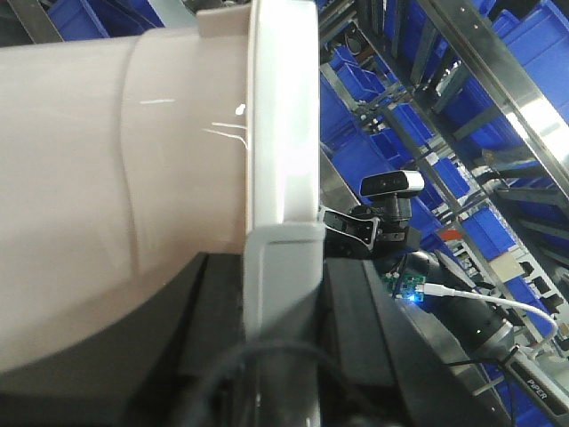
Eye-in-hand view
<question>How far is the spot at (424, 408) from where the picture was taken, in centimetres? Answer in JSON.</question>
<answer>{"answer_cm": 6.0}</answer>
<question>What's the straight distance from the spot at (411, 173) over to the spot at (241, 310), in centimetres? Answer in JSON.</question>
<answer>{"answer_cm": 41.6}</answer>
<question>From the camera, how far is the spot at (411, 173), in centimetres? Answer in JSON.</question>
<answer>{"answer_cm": 47.2}</answer>
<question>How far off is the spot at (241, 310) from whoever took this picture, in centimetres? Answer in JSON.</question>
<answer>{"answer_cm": 8.8}</answer>
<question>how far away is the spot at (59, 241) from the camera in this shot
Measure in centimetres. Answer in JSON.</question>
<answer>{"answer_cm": 11.6}</answer>
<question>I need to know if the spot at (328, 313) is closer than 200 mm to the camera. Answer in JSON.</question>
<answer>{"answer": true}</answer>
